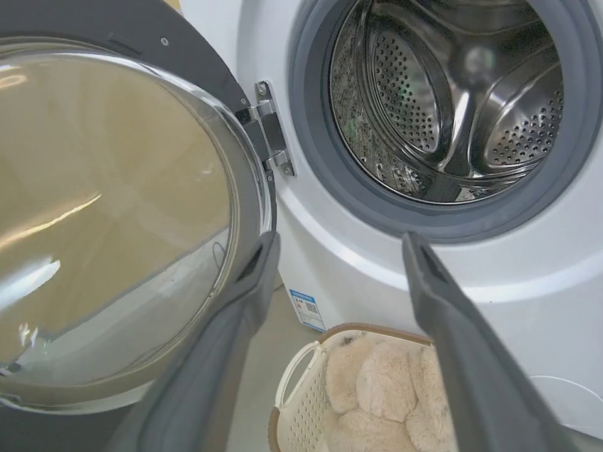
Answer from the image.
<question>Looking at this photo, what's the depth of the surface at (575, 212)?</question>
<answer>10.5 inches.</answer>
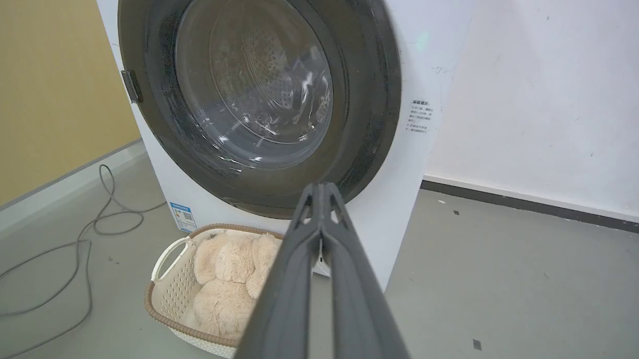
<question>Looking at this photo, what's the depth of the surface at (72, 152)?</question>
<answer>35.2 inches.</answer>
